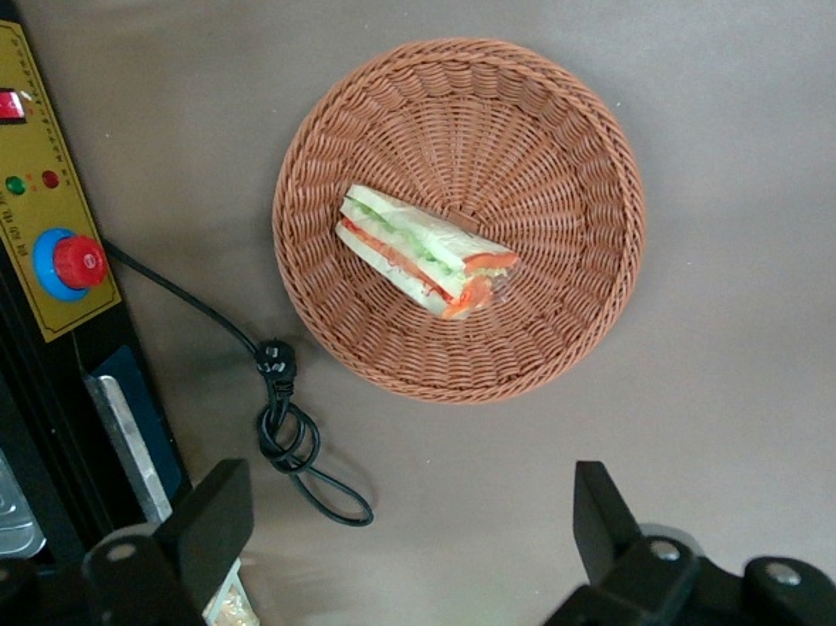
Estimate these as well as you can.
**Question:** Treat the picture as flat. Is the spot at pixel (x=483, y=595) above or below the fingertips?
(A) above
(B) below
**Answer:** B

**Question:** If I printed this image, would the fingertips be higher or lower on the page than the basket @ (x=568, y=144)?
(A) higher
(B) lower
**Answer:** B

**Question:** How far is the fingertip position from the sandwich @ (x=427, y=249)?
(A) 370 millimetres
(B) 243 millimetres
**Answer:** B

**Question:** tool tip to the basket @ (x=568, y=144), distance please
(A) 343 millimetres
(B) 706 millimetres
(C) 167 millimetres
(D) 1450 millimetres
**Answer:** A

